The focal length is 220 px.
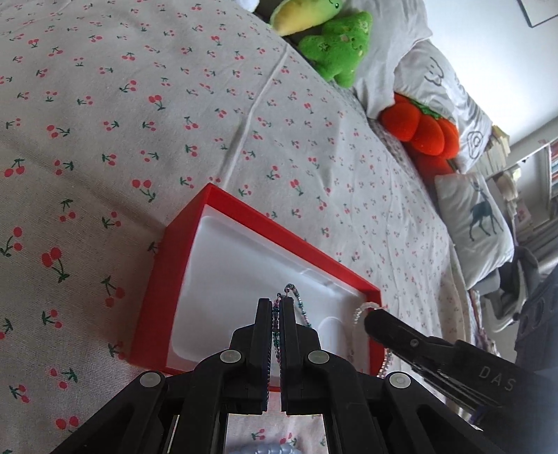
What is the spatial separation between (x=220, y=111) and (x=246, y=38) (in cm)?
15.2

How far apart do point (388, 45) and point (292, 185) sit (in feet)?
1.959

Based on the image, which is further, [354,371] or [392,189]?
[392,189]

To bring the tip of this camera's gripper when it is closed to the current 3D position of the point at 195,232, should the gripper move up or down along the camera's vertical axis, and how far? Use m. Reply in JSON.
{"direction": "up", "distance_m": 0.036}

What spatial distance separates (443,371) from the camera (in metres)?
0.097

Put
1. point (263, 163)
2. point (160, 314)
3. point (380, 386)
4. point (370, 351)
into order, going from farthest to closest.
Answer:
1. point (263, 163)
2. point (370, 351)
3. point (160, 314)
4. point (380, 386)

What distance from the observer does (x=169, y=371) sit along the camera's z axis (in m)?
0.081

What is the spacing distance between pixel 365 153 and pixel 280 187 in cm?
23.8

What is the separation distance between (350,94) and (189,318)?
72.0 centimetres

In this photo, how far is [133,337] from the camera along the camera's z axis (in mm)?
115

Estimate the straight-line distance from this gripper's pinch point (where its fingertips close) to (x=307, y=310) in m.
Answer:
0.051

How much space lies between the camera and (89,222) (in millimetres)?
117

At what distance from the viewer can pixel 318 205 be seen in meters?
0.272

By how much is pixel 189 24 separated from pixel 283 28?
0.276 metres

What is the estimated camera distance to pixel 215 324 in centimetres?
12.2

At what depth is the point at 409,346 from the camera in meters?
0.129

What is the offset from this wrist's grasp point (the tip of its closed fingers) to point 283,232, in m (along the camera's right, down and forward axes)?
(0.003, -0.036, 0.025)

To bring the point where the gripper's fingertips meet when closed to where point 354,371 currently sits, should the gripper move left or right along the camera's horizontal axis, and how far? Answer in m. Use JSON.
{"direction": "right", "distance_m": 0.024}

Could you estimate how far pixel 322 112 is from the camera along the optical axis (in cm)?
34.3

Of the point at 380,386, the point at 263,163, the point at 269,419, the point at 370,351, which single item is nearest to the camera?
the point at 380,386

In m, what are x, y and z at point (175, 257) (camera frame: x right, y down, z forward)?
(-0.049, 0.011, 0.113)

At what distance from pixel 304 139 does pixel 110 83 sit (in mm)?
238

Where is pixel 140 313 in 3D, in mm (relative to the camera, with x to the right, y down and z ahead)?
(-77, 43, 123)

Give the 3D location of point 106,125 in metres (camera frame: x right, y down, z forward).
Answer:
(-0.123, -0.078, 0.141)

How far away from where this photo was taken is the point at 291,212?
0.810 ft

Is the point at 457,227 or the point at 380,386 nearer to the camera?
the point at 380,386

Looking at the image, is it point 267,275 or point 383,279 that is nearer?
point 267,275
